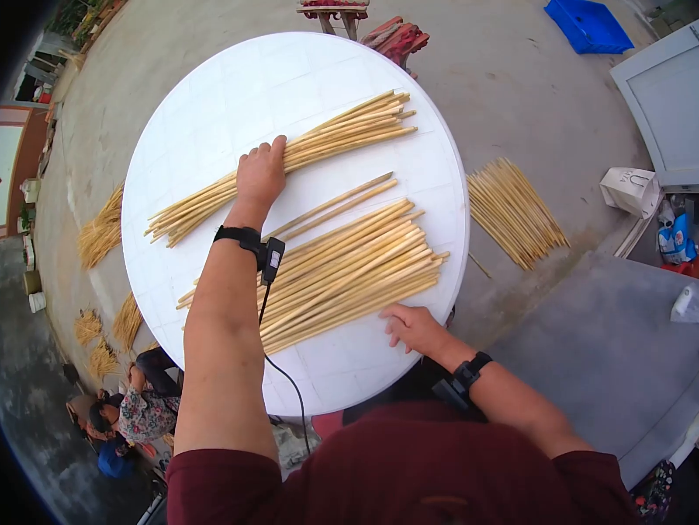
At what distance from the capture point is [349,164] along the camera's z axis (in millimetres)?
452

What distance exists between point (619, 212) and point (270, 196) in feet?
5.775

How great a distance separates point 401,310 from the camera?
17.30 inches

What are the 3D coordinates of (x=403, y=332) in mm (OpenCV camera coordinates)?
(89, 118, 435)

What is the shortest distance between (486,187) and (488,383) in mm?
1002

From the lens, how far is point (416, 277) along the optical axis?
43.9 cm

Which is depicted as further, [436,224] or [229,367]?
[436,224]

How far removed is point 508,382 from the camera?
0.317 m

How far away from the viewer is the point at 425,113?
16.42 inches

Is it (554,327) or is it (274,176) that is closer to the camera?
(274,176)

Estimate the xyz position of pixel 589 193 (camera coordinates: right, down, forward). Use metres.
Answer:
(1.291, -0.386, 0.985)

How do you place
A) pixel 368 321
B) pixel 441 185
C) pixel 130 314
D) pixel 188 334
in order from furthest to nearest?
pixel 130 314, pixel 368 321, pixel 441 185, pixel 188 334

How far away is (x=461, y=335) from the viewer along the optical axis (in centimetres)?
128.6

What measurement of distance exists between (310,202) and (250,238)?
0.153 m

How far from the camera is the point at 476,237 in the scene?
46.30 inches

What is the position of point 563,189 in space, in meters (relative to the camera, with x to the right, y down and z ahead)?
(1.105, -0.388, 1.036)

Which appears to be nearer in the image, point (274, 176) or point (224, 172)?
point (274, 176)

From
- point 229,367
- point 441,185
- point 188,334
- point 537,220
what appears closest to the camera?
point 229,367

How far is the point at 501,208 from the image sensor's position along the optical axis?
1081 mm

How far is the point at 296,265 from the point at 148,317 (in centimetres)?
54.1

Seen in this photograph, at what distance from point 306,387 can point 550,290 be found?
4.211 ft

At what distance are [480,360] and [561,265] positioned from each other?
3.898 ft

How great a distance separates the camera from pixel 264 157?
1.322 ft
